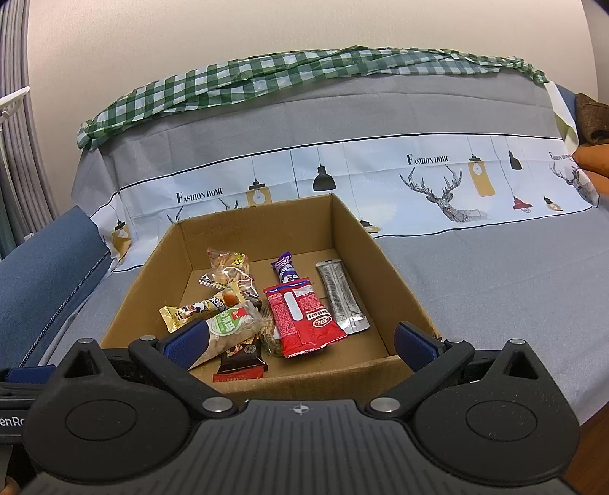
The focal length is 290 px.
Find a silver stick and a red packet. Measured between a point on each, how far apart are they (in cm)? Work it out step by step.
Silver stick: at (340, 297), depth ≈ 36.5 cm
Red packet: at (304, 316), depth ≈ 30.5 cm
Offset across the image ≈ 4.8 cm
Depth offset = 36.5 - 30.5 = 6.0 cm
Total distance = √(offset across the image² + depth offset²) = √(4.8² + 6.0²) = 7.7 cm
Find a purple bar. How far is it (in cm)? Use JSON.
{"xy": [286, 268], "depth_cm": 42.5}
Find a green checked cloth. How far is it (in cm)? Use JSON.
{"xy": [289, 72], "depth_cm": 62.4}
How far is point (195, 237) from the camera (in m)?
0.471
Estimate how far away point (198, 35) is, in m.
0.648
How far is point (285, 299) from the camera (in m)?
0.339
